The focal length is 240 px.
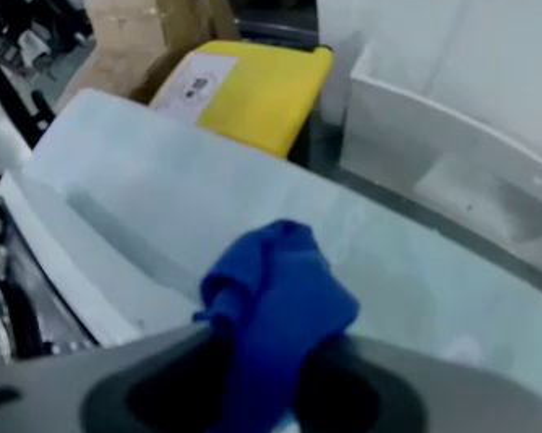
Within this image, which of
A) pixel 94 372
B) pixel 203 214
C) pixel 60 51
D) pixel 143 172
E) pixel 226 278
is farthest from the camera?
pixel 60 51

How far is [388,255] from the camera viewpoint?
0.169m

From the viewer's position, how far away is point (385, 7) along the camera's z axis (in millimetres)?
422

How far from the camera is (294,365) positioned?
0.293 feet

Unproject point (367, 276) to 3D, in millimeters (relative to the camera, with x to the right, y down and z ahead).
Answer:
(69, 43, 167)

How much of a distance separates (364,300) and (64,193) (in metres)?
0.343

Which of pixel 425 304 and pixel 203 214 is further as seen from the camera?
pixel 203 214

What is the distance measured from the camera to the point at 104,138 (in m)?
0.253

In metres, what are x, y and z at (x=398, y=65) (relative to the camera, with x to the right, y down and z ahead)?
(0.352, -0.405, 0.558)

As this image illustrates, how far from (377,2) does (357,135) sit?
0.353 meters

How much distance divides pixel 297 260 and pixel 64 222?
197 millimetres

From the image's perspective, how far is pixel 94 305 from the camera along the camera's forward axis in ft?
0.364

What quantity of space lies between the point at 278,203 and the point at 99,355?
15.5cm

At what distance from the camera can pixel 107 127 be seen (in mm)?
258

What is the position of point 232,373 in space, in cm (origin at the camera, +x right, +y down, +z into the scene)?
(-1.5, 6.6, 9.2)

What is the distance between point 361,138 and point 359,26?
1.005 feet

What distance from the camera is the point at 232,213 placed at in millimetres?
198

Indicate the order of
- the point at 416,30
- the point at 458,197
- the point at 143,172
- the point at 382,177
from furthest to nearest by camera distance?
the point at 382,177
the point at 458,197
the point at 416,30
the point at 143,172

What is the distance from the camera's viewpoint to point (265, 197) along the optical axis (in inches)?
7.76

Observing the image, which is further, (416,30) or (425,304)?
(416,30)

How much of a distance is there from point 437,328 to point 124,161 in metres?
0.324

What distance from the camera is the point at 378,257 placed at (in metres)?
0.169
